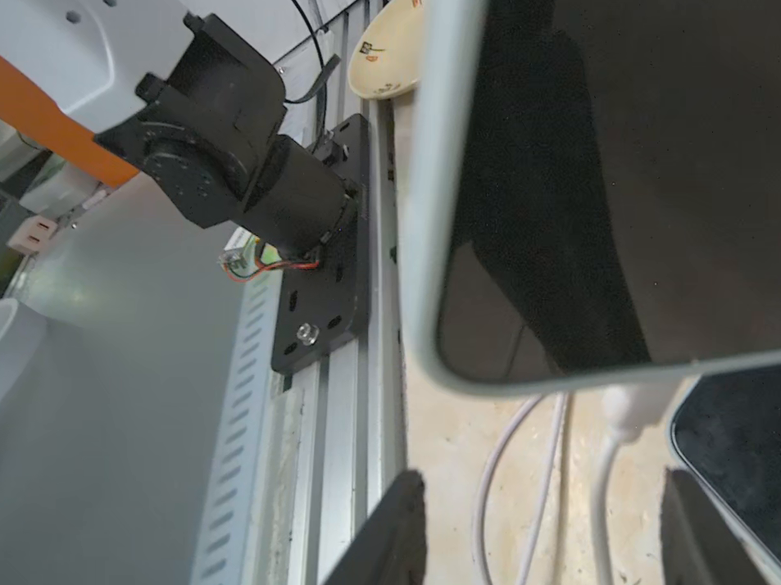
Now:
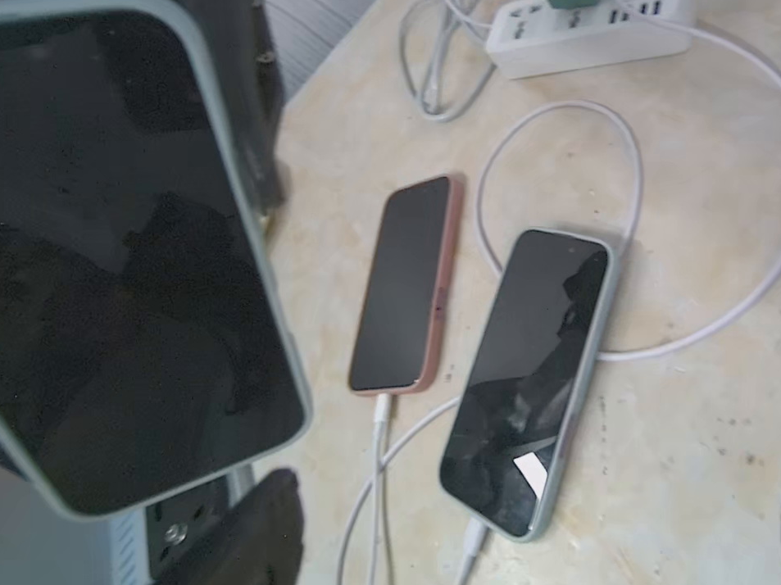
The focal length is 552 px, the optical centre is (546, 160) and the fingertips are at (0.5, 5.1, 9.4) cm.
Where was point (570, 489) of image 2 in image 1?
out of view
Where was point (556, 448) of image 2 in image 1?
out of view
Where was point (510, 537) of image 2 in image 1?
out of view
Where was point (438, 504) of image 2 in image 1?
[649, 459]
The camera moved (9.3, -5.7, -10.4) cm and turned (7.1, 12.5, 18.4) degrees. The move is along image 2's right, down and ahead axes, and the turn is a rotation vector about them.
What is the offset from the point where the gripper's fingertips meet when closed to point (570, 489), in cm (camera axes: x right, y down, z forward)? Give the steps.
Match in image 1: out of view, so can't triangulate
Depth ~ 27.3 cm
Right of the camera ~ 1.2 cm
Down from the camera ~ 15.1 cm
From the fingertips = (right, down, depth) - fingertips = (1.2, 15.1, 27.3) - (0.5, 5.1, 9.4) = (0.7, 10.0, 17.9) cm
Between the fingers? no
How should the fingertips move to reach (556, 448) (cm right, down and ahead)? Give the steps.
Match in image 1: out of view, so can't triangulate
Depth ~ 27.7 cm
Right of the camera ~ 0.5 cm
Down from the camera ~ 13.5 cm
From the fingertips = (right, down, depth) - fingertips = (0.5, 13.5, 27.7) - (0.5, 5.1, 9.4) = (0.0, 8.4, 18.3) cm
Between the fingers? no
